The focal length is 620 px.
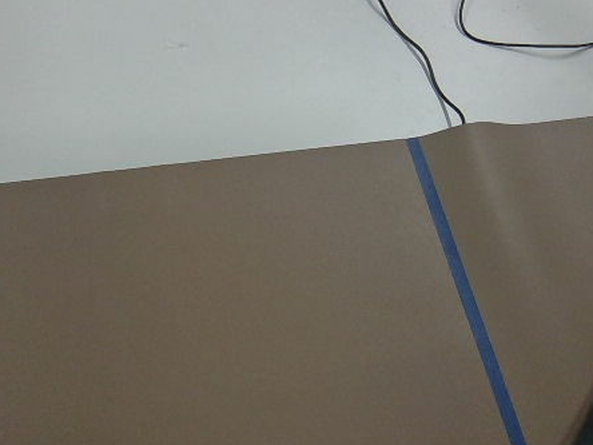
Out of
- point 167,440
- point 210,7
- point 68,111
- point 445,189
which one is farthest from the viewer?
point 210,7

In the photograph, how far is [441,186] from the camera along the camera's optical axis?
466mm

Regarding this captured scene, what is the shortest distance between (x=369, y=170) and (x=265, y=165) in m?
0.08

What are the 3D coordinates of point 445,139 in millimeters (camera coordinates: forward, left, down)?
(481, -116, -64)

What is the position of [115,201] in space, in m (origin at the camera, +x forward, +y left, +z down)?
(0.425, 0.123, -0.015)

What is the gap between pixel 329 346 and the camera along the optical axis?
40.0cm

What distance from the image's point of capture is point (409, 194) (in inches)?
18.11

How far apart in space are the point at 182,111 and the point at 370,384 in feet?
1.06

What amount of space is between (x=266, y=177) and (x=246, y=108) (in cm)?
16.9

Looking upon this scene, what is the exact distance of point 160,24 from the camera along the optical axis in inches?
24.76

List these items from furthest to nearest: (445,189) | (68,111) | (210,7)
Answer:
(210,7), (68,111), (445,189)

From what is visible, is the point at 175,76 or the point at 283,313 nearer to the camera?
the point at 283,313

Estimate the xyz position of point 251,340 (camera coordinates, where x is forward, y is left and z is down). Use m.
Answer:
(0.396, 0.028, 0.075)

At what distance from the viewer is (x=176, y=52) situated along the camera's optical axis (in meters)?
0.62

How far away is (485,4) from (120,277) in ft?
1.76

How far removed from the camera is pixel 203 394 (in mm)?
377

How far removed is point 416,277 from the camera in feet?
1.41

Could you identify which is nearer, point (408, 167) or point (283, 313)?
point (283, 313)

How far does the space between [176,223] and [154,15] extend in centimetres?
30.4

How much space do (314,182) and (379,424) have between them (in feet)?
0.57

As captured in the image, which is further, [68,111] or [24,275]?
[68,111]

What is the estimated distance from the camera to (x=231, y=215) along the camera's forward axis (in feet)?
1.42

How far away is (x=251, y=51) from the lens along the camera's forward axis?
63.1 cm
